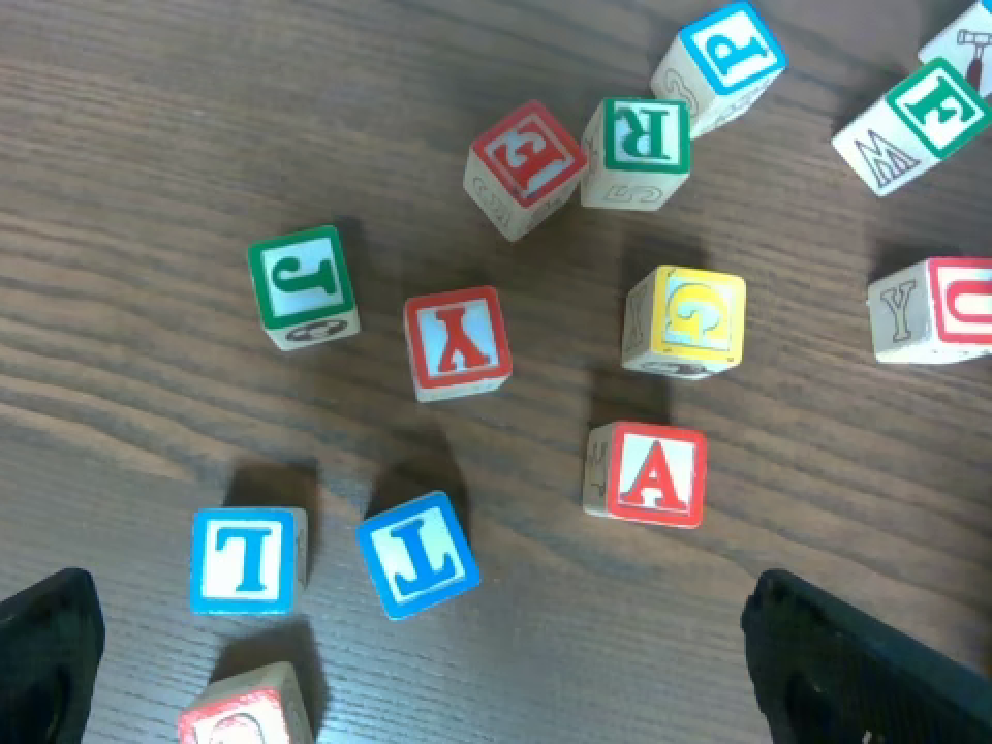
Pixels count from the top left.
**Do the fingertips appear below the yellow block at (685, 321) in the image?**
yes

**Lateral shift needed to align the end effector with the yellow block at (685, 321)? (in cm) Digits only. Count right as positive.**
8.7

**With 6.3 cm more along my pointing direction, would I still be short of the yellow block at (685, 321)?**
yes

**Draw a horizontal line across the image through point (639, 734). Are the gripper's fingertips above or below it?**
above

